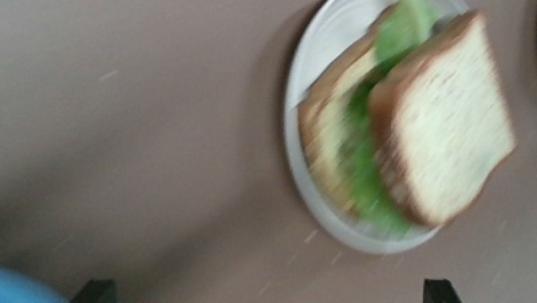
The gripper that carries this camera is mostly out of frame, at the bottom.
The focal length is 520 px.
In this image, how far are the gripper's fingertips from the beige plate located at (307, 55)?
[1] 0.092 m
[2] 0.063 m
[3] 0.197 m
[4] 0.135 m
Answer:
3
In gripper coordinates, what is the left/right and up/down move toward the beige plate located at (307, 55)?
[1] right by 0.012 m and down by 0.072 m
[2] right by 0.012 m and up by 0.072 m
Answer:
2
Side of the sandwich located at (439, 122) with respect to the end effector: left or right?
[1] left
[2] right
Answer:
2
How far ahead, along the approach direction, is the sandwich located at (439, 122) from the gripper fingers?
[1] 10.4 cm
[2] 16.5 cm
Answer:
2
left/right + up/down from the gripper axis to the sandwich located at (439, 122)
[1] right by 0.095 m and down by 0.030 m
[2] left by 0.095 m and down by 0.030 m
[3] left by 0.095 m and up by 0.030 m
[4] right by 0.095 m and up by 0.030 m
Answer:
4
